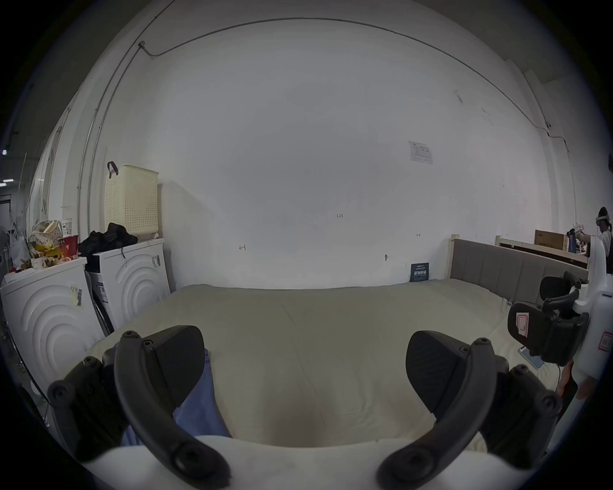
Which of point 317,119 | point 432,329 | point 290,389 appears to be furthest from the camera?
point 317,119

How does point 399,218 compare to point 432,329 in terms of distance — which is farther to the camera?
point 399,218

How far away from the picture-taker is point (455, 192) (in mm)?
1139

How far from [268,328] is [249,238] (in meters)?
0.65

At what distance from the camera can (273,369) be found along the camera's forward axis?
45.3cm

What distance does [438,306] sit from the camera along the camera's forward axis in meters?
0.75

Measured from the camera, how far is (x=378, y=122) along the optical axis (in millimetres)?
1057

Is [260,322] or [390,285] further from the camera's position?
[390,285]

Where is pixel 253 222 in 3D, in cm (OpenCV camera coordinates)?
(-34.8, -15.1, 114.6)

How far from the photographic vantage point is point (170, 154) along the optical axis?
1.04 meters

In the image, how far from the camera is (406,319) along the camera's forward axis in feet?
2.27

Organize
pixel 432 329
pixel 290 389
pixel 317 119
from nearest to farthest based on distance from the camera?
pixel 290 389
pixel 432 329
pixel 317 119

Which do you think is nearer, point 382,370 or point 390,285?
point 382,370

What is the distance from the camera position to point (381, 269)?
1.21 metres

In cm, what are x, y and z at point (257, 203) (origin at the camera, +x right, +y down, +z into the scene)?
(-32.3, -27.5, 112.9)

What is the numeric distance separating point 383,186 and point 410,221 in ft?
1.05

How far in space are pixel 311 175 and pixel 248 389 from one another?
3.728 feet

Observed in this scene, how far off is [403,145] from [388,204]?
485mm

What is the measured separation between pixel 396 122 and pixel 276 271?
142.4 centimetres

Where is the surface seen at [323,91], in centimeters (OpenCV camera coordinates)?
(12.5, -113.6, 101.3)

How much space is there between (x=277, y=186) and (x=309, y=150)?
1.063ft

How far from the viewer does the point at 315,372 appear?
446 millimetres

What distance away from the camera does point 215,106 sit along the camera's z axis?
1003 millimetres
